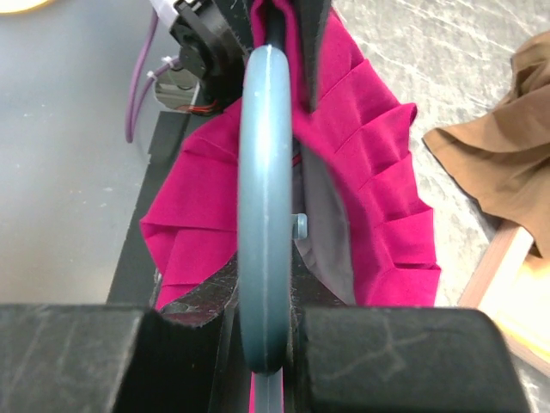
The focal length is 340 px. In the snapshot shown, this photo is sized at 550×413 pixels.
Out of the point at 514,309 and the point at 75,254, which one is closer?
the point at 514,309

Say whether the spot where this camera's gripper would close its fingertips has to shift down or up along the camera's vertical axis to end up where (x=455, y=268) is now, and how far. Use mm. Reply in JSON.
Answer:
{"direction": "down", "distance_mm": 55}

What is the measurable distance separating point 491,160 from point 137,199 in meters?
0.438

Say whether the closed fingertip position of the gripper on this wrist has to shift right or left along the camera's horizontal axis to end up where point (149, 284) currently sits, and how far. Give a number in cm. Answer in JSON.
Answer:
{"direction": "left", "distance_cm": 14.9}

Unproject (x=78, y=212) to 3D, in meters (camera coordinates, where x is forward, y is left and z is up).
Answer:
(0.425, 0.258, -0.009)

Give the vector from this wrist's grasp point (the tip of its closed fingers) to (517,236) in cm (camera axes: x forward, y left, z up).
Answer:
(19.3, -24.7, -1.4)

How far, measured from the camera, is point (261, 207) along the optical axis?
0.061 m

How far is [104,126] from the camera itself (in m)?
0.461

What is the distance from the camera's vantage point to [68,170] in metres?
0.444

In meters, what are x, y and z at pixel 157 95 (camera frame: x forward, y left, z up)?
(0.471, 0.174, 0.154)

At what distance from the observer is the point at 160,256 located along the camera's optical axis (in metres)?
0.389

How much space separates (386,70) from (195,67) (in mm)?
264

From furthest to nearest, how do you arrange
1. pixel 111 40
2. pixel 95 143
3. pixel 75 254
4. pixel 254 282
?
pixel 111 40, pixel 95 143, pixel 75 254, pixel 254 282

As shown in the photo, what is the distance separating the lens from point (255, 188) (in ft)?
0.202

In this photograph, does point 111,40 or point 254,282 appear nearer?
point 254,282

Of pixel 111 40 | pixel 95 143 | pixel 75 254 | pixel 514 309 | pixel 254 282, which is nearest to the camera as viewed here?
pixel 254 282

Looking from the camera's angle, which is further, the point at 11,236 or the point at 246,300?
the point at 11,236

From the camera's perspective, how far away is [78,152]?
45.1cm

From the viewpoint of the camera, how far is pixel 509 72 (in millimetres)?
461

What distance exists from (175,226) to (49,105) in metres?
0.283

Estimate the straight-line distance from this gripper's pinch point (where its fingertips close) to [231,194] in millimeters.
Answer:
249

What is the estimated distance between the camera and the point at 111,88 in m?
0.480

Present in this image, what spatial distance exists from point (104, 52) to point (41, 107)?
120 mm

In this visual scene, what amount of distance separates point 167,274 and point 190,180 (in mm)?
111

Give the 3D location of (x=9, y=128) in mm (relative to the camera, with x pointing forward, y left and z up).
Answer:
(470, 384, 107)

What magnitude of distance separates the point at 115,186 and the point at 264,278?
430mm

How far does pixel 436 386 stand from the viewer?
0.030m
